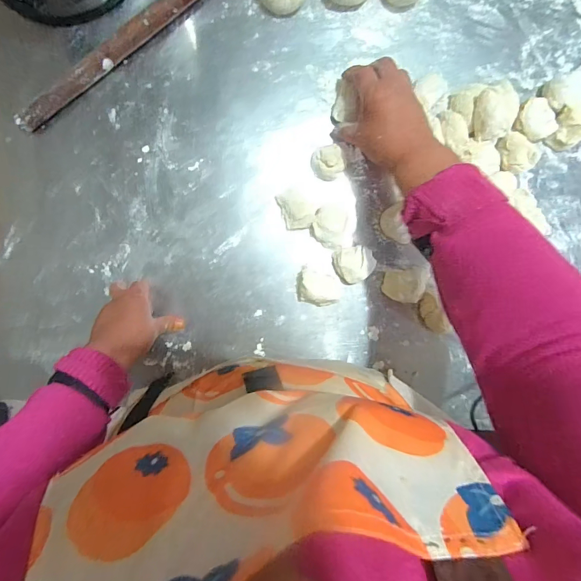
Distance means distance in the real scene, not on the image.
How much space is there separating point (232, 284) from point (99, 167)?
0.252 m

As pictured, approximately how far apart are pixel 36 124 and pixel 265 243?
13.87 inches

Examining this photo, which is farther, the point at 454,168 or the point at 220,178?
the point at 220,178

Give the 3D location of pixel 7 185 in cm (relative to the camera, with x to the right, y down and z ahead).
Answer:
(-40.7, -15.1, 49.9)

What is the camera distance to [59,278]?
522 mm

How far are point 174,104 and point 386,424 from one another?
0.474 metres

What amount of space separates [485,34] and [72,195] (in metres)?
0.597

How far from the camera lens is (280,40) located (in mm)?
480

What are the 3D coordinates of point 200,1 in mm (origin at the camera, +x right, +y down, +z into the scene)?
(-121, -386, 471)

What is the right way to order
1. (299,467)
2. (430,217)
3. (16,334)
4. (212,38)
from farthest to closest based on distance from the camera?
(16,334), (212,38), (430,217), (299,467)

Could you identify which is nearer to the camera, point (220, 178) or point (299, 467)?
point (299, 467)

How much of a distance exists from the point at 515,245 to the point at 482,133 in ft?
0.731

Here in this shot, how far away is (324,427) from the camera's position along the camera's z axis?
232mm

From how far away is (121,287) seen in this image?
1.633ft

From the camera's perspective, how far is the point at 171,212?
51.3cm

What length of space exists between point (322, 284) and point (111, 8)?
46.9 cm

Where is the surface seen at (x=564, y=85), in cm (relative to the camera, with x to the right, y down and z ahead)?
(33.5, -25.4, 47.7)

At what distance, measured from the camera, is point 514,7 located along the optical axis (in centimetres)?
48.5

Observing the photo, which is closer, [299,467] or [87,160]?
[299,467]

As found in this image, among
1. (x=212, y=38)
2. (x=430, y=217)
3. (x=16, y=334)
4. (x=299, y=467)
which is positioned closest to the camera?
(x=299, y=467)

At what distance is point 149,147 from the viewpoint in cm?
49.7

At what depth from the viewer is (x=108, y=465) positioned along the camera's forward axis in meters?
0.222

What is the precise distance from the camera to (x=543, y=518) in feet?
0.606
